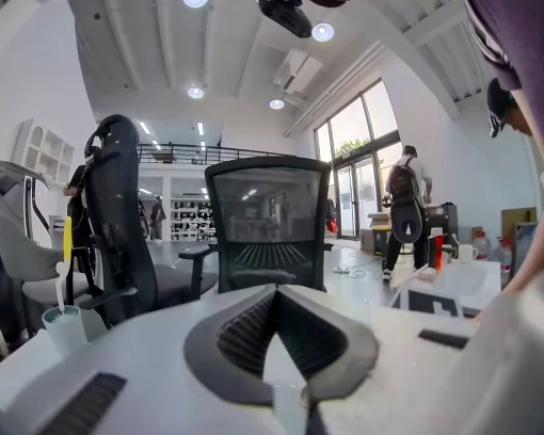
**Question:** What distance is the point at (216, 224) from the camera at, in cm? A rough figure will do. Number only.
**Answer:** 66

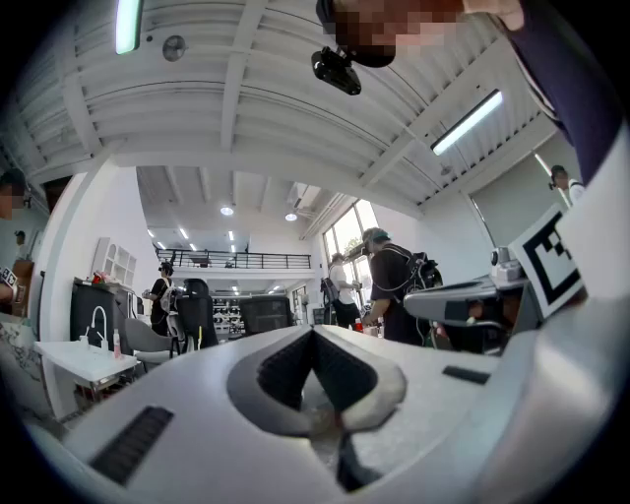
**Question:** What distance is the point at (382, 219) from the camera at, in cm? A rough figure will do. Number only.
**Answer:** 396

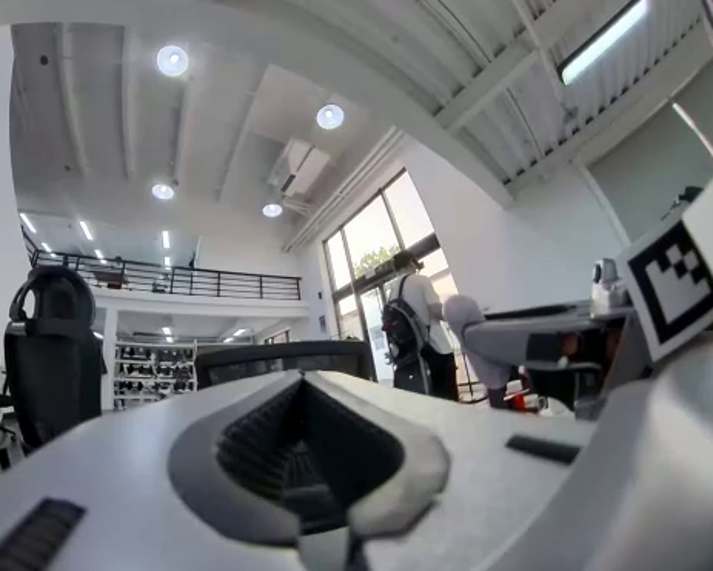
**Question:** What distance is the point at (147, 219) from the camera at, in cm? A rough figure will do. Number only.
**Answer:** 399

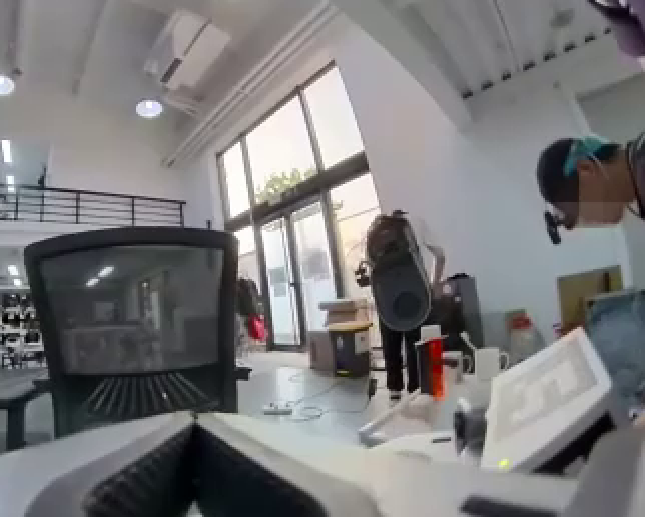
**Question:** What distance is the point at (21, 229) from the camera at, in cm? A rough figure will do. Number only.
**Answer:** 326

